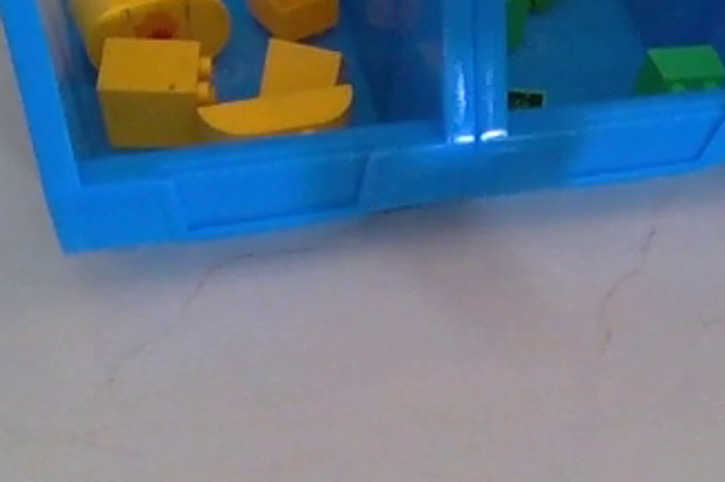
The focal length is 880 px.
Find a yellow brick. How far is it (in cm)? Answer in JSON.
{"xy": [152, 83], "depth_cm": 35.0}
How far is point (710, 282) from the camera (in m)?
0.375
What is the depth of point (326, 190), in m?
0.321
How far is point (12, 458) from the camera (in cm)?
29.0
